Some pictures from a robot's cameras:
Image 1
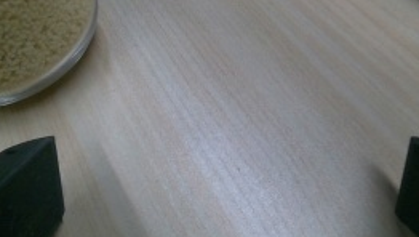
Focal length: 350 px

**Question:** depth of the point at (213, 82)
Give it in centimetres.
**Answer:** 16.0 cm

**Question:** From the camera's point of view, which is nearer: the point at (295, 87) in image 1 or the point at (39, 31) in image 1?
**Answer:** the point at (39, 31) in image 1

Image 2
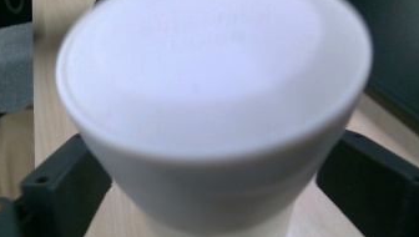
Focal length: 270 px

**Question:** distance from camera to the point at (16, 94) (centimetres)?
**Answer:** 111.1 cm

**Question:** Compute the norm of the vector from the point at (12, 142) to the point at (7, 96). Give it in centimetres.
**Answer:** 122.7 cm

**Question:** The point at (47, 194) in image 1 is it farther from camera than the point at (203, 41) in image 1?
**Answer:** nope

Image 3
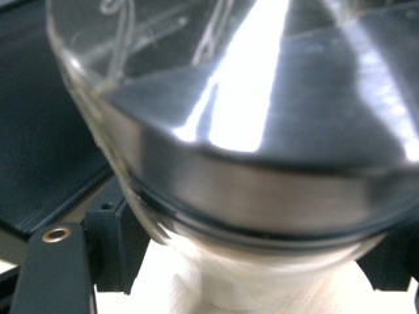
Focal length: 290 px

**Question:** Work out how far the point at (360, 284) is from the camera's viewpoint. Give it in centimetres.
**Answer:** 19.7 cm

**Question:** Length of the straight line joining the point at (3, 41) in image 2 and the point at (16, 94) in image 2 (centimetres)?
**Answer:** 50.9 cm

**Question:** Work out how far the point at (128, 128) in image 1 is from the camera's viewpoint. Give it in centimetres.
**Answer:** 15.0 cm

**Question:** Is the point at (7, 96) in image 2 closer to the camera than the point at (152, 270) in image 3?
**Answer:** nope

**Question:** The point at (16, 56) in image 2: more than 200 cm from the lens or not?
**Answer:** nope

